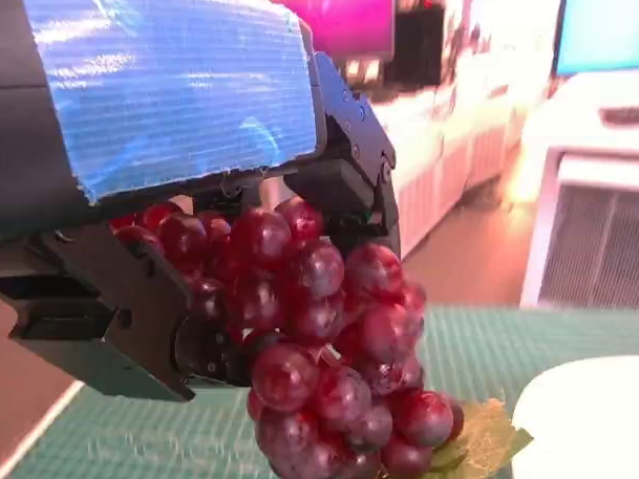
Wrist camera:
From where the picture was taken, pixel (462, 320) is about 38cm away.
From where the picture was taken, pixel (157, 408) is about 30cm away.
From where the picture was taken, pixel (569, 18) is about 108cm away.
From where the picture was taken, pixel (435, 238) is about 203cm away.
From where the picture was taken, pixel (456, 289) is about 161cm away.
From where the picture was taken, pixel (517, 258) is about 181cm away.
